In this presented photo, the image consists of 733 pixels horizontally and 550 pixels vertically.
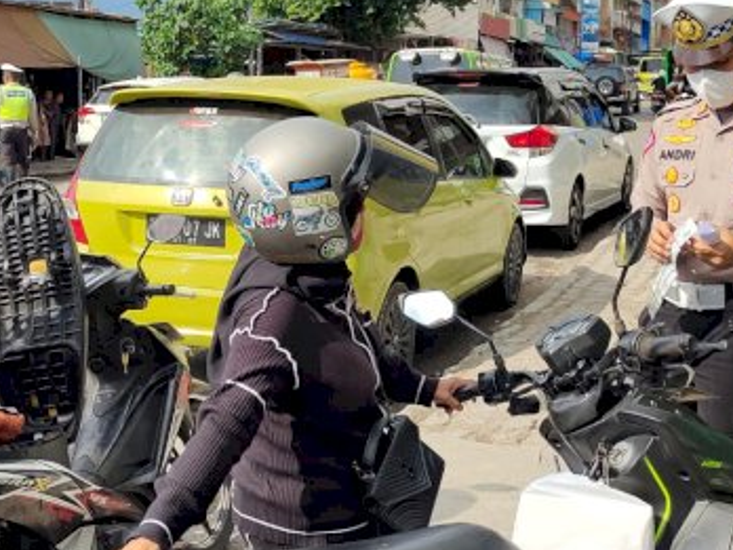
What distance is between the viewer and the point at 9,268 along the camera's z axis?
3845 mm

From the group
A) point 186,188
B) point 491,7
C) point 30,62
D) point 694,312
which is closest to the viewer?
point 694,312

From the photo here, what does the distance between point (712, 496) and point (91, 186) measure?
4.32 meters

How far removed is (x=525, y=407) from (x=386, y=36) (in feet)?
105

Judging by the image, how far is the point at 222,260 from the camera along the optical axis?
565cm

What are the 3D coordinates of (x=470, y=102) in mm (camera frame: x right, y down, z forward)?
(1026, -1696, 10941)

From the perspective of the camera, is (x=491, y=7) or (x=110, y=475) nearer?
(x=110, y=475)

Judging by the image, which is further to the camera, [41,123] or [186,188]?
[41,123]

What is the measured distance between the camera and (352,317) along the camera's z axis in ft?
7.80

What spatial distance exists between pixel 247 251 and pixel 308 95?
3589mm

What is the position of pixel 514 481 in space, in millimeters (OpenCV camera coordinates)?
(667, 924, 5008)

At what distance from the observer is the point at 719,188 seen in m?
3.36

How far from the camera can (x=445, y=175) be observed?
736cm

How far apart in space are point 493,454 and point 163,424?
2031mm

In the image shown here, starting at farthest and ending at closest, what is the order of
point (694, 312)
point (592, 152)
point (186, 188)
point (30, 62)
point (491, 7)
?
point (491, 7) > point (30, 62) > point (592, 152) > point (186, 188) > point (694, 312)

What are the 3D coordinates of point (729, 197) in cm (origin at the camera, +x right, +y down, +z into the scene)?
(110, -24, 334)

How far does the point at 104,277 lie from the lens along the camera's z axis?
399 centimetres

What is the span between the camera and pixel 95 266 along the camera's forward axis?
13.7 ft

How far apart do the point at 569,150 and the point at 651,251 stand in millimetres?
7508

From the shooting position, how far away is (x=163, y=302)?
5.87 m

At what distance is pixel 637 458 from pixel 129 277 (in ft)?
7.51

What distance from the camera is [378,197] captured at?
253 cm

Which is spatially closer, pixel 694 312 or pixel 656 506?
pixel 656 506
